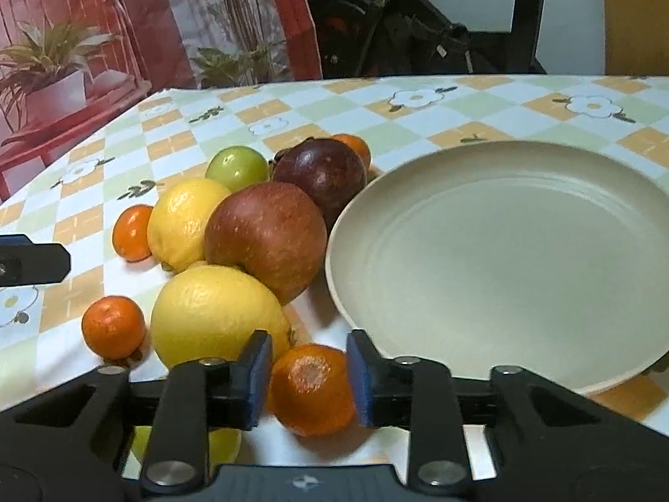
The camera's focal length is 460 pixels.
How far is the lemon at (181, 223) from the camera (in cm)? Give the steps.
Physical size ≈ 5.9 cm
Opposite edges: (164, 266), (201, 177)
Apparent size = √((201 − 164)² + (266 − 177)²) = 96 px
Depth = focal length × physical size ÷ apparent size = 460 × 5.9 ÷ 96 = 28.3 cm
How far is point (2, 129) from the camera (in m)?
0.827
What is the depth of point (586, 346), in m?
0.172
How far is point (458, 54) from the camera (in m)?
0.897
